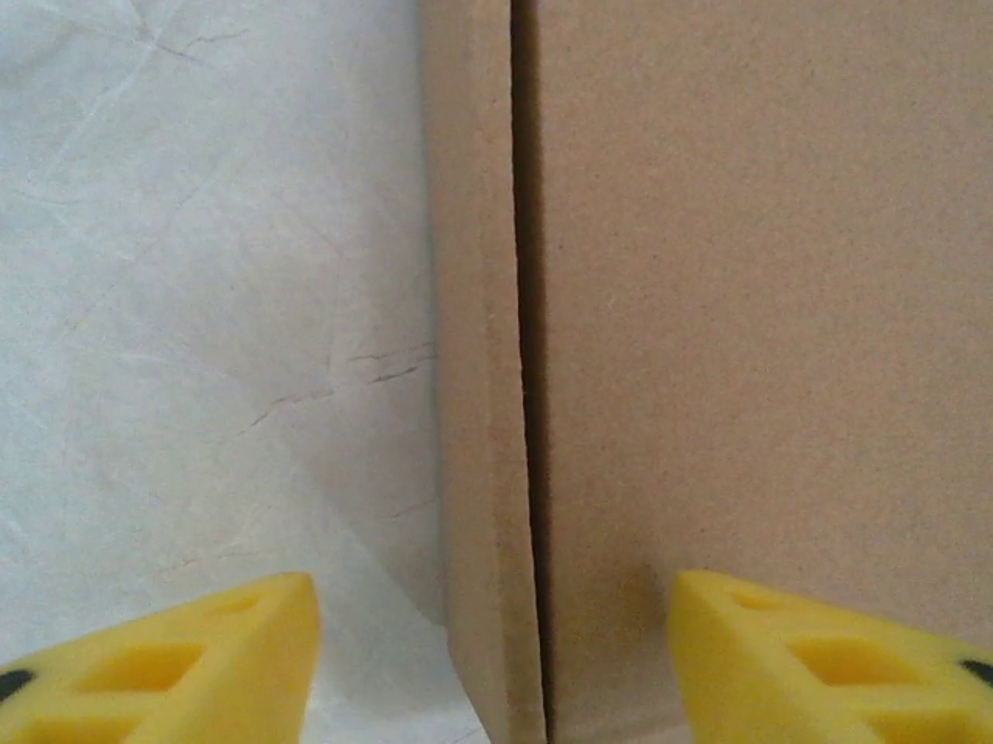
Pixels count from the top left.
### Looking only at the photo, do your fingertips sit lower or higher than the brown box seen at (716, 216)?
lower

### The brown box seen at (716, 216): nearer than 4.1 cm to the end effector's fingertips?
no

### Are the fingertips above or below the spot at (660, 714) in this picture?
above

